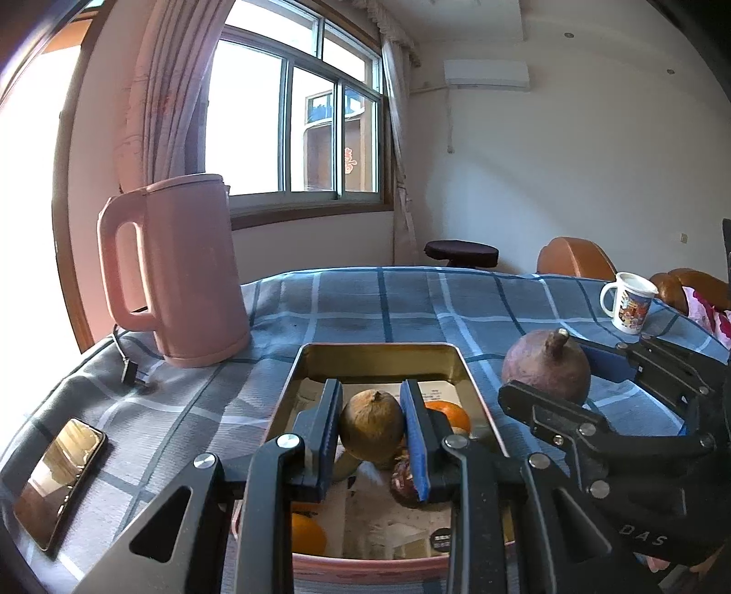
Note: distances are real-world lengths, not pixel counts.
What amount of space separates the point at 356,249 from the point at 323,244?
15.31 inches

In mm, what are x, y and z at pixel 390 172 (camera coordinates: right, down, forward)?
(197, -1254, 2236)

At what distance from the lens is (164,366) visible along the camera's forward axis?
11.20 inches

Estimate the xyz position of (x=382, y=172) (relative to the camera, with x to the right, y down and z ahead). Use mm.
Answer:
(122, -1232, 2199)

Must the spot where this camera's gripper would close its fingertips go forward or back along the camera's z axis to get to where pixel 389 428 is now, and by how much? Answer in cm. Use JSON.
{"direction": "back", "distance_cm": 3.4}

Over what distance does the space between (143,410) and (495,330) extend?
44.9 cm

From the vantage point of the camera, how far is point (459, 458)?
0.228ft

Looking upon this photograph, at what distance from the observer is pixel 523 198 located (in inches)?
80.87

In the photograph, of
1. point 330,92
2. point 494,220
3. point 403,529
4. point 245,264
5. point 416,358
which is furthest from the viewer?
point 494,220

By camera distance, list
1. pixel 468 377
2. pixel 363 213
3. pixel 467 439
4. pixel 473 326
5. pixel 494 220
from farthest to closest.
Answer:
pixel 494 220, pixel 363 213, pixel 473 326, pixel 468 377, pixel 467 439

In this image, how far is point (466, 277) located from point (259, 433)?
1.276ft

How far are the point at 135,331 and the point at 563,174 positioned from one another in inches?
109.32

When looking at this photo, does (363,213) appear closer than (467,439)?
No

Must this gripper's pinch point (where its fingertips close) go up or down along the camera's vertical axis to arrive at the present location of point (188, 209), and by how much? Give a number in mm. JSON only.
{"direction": "up", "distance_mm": 150}

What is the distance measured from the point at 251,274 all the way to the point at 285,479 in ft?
4.21

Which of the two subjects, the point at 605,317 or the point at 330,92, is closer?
the point at 605,317

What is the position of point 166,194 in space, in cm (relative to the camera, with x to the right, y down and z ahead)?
(-21.6, -12.9, 22.3)

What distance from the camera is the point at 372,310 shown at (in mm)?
407

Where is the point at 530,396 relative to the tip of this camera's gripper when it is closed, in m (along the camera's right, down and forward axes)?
(0.068, -0.001, -0.030)

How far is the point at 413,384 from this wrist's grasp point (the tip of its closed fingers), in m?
0.03

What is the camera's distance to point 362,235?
2.05 m

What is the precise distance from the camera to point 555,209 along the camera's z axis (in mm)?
1932

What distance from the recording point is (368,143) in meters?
2.07

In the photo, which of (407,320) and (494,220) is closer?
(407,320)

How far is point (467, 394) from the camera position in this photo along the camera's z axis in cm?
21.7

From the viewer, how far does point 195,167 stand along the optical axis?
2.666 ft

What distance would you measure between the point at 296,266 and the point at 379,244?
1017 mm
